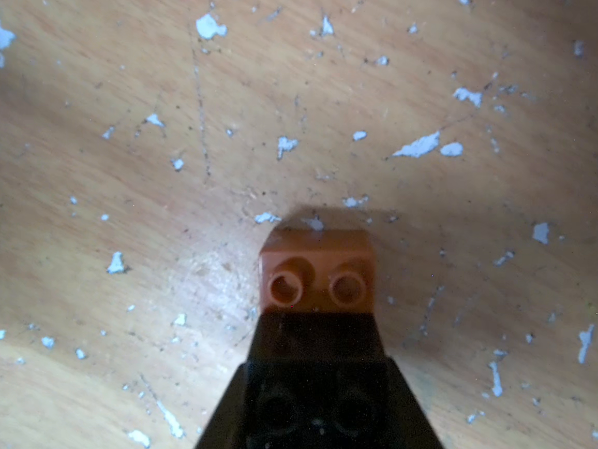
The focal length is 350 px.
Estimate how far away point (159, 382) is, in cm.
12.3
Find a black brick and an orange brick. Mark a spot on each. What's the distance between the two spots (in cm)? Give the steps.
Black brick: pixel (315, 411), depth ≈ 7.4 cm
Orange brick: pixel (315, 262), depth ≈ 9.1 cm
Difference in the image plane ≈ 2.6 cm
Depth difference = 9.1 - 7.4 = 1.7 cm
Distance = sqrt(difference in the image plane^2 + depth difference^2) = sqrt(2.6^2 + 1.7^2) = 3.1 cm
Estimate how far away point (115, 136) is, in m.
0.113
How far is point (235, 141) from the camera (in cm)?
11.0
